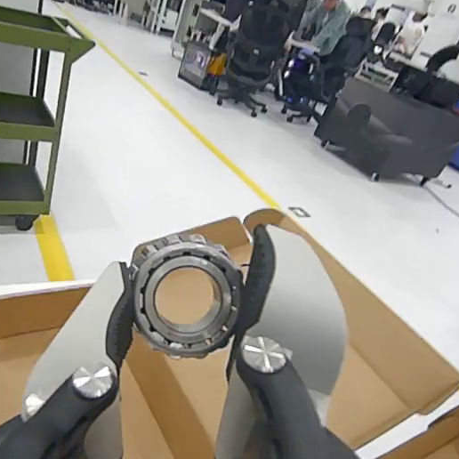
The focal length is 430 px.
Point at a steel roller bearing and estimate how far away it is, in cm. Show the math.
Position in the image: (173, 253)
Opposite edges: (186, 234), (186, 356)
Span in pixels = 356 − 234 = 122 px
Real span ≈ 3.6 cm
Distance from the camera = focal length × real span ÷ span in pixels = 430 × 3.6 ÷ 122 = 12.7 cm
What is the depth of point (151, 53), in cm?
429.9
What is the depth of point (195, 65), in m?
3.68
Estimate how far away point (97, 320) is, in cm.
10.7
